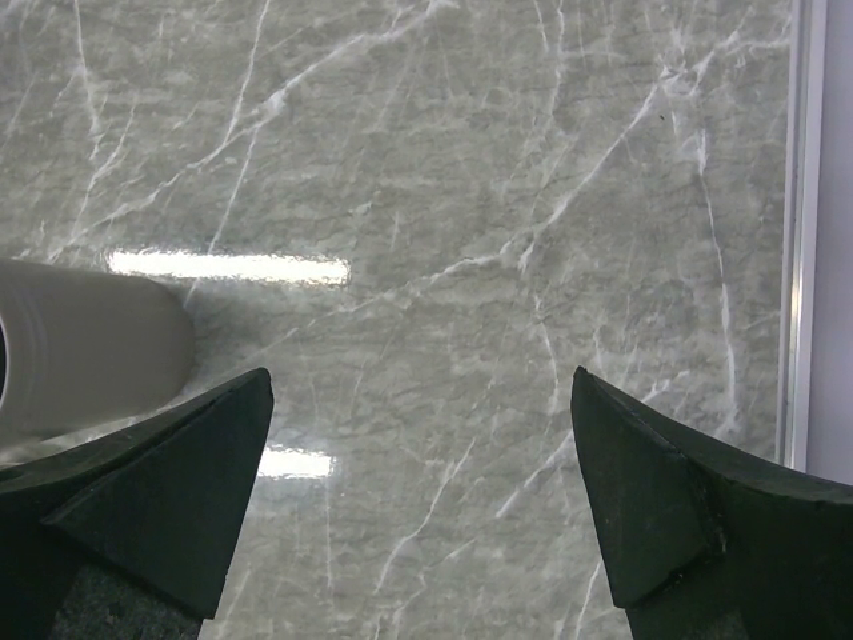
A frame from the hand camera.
From the hand's current position, the grey container at column 96, row 346 is to the left.
Moving straight along its axis, the tool tip reaches the level of the grey container at column 96, row 346 after 3.5 in.
